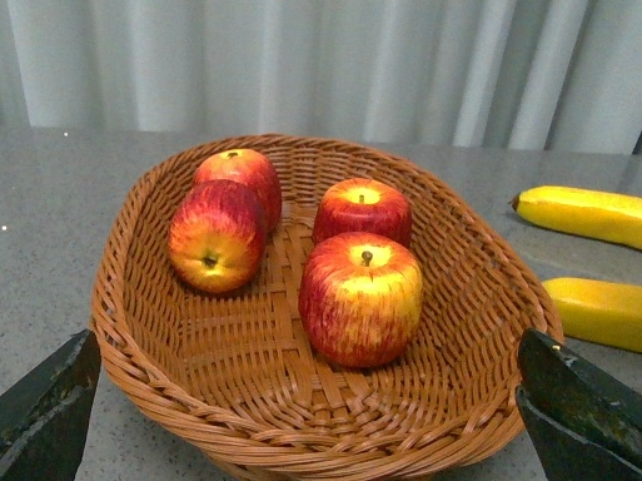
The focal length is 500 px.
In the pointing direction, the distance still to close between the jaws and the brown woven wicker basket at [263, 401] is 10 cm.
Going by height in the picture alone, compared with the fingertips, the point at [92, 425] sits lower.
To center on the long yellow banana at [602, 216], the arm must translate right.
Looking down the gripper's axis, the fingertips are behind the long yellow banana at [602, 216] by 31 cm.
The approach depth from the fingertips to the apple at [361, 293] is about 13 cm.
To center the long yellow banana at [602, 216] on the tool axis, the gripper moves 30 cm to the right and 13 cm down.
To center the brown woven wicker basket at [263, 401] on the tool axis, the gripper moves 0 cm to the left and 14 cm down.
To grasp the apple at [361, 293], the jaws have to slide right.
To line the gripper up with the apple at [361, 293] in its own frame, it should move 4 cm to the right and 8 cm down.
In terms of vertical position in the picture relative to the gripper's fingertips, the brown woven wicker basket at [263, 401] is further down.
